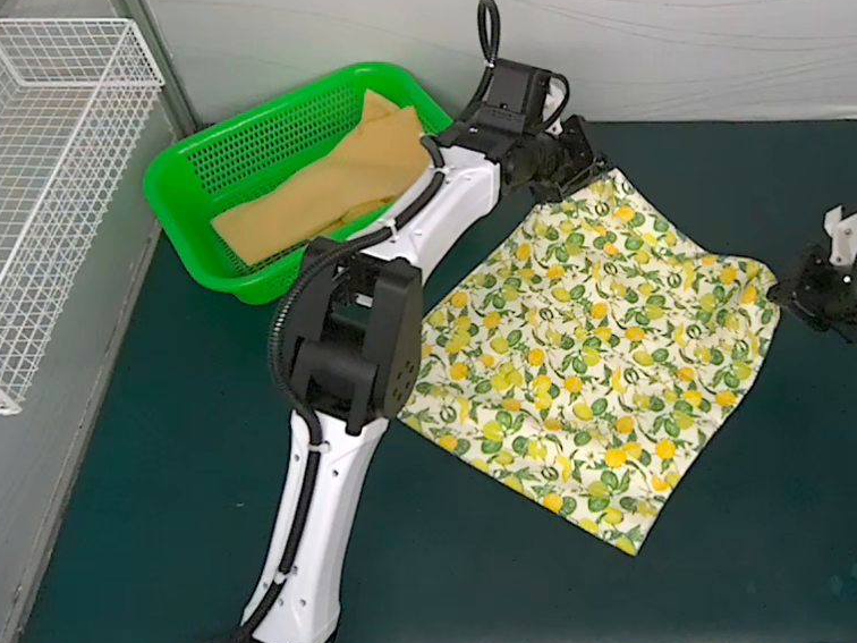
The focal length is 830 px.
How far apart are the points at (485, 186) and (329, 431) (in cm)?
25.4
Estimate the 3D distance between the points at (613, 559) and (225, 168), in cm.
71.1
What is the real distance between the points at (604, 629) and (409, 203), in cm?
46.6
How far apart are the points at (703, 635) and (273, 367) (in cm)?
50.8
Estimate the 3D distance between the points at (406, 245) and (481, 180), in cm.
12.5
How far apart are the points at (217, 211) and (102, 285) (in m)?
0.17
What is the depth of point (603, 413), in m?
0.94
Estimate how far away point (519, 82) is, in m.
0.84
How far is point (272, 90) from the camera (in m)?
1.17
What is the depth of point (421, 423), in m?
0.93
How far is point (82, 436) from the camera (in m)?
0.97
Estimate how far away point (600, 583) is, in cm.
83.1
